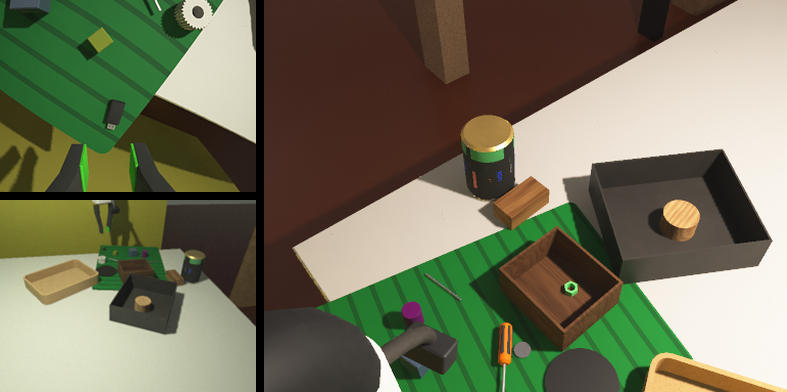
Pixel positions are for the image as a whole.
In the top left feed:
(1) From the camera, how far is the block at (100, 40)?
Solution: Seen from the camera, the block at (100, 40) lies at a depth of 0.16m.
(2) Checking: how far is the block at (100, 40) from the plug at (115, 113)?
Solution: The real-world distance between the block at (100, 40) and the plug at (115, 113) is approximately 0.08m.
(3) Distance, the point at (165, 66) to the gear at (198, 11)?
Solution: The distance separating the point at (165, 66) and the gear at (198, 11) is roughly 0.07m.
(4) What is the Euclidean distance between the point at (138, 64) and the point at (35, 101)?
Solution: As the crow flies, the point at (138, 64) to the point at (35, 101) is 0.12m.
(5) Distance between the point at (101, 112) and the point at (64, 167) please
Solution: A straight line from the point at (101, 112) to the point at (64, 167) would be 0.11m long.
